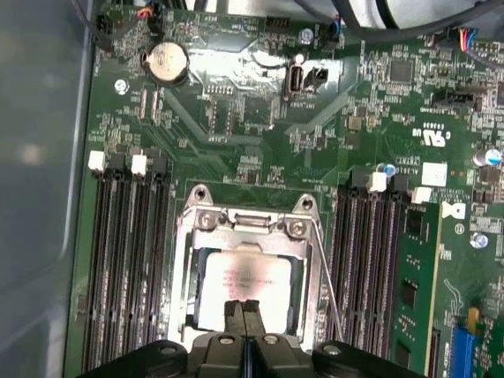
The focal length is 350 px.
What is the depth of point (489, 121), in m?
0.186
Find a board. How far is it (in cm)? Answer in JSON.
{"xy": [227, 132], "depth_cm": 18.6}
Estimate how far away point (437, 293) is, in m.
0.185
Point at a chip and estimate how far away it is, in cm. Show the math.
Position in the image: (402, 68)
Endpoints: (400, 82), (402, 60)
Size in pixels = √((402 − 400)² + (82 − 60)²) = 22 px
Actual size ≈ 1.2 cm
Distance = focal length × actual size / size in pixels = 350 × 1.2 / 22 = 19.1 cm
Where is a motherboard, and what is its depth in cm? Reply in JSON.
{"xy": [252, 143], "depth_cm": 18.6}
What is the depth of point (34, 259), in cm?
15.0
